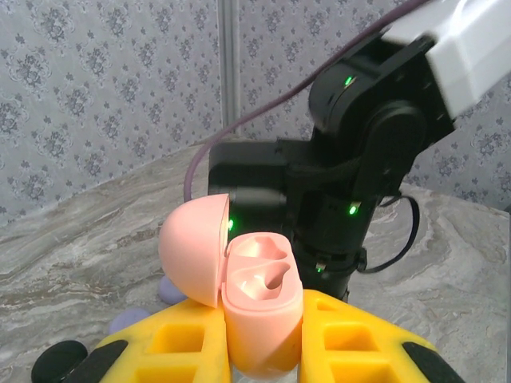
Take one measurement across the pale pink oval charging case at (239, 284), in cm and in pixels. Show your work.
Real span ≈ 2.6 cm
Edge pixels: (211, 306), (290, 246)
Span in the image = √((290 − 211)² + (306 − 246)²) = 99 px
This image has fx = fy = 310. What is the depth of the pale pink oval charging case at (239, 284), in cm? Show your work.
Distance from the camera = focal length × real span / span in the image = 310 × 2.6 / 99 = 8.1 cm
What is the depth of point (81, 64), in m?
0.57
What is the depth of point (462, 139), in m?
0.65
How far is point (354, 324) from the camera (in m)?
0.07
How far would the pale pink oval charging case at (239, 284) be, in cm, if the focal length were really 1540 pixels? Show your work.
Distance from the camera = focal length × real span / span in the image = 1540 × 2.6 / 99 = 40.4 cm
